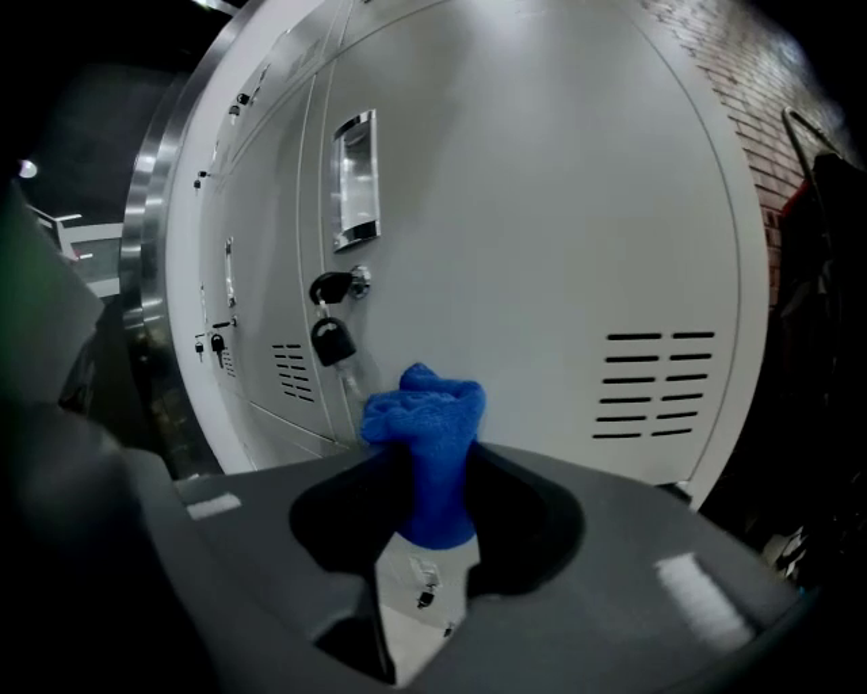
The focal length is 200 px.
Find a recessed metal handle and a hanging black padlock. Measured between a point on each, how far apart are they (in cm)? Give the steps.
Recessed metal handle: at (354, 180), depth ≈ 11.2 cm
Hanging black padlock: at (328, 340), depth ≈ 10.8 cm
Difference across the image ≈ 10.9 cm
Depth difference = 11.2 - 10.8 = 0.4 cm
Distance = sqrt(difference across the image^2 + depth difference^2) = sqrt(10.9^2 + 0.4^2) = 10.9 cm
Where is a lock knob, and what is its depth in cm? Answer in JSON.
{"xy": [335, 286], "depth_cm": 10.5}
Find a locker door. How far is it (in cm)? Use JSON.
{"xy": [542, 205], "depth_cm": 7.8}
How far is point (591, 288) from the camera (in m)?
0.078
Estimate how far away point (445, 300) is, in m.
0.108
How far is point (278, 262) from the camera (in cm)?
16.1
